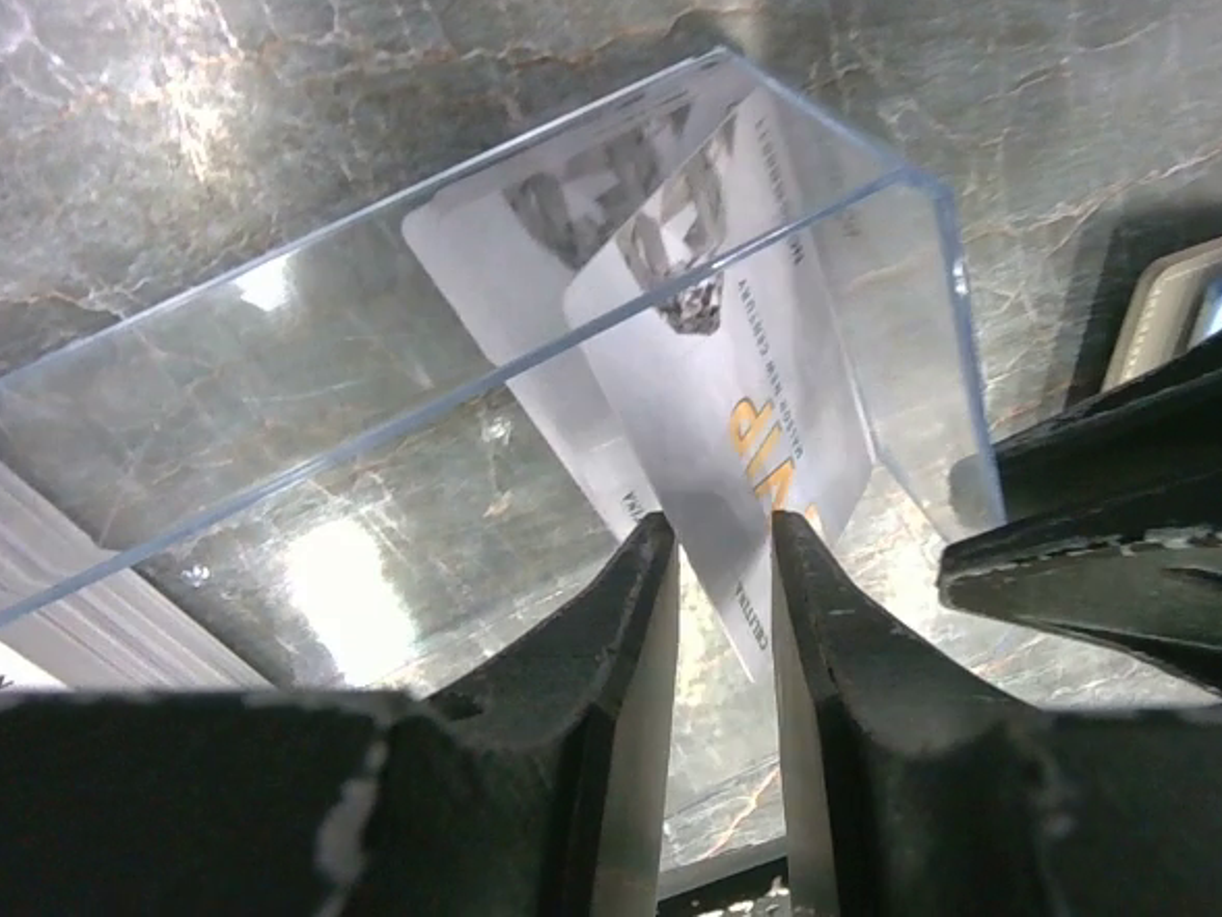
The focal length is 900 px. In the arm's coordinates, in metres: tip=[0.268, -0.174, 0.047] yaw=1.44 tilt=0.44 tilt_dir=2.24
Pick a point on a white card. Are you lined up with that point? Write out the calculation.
White card: at (718, 366)
Going straight down, the gripper lands at: (724, 533)
Gap right in the picture ≈ 0.001 m
Gap up in the picture ≈ 0.028 m
Picture right, in the arm's axes = (cos(yaw), sin(yaw)) = (cos(1.44), sin(1.44)) = (0.130, 0.991)
Picture up, in the arm's axes = (-sin(yaw), cos(yaw)) = (-0.991, 0.130)
Move = gap right × picture right + gap up × picture up = 0.001 × (0.130, 0.991) + 0.028 × (-0.991, 0.130) = (-0.028, 0.005) m
Goal = tip + move = (0.268, -0.174) + (-0.028, 0.005) = (0.240, -0.169) m
Length of the move = √((-0.028)² + 0.005²) = 0.028 m
Lined up (within 0.02 m)? 0.028 ≥ 0.02, so no
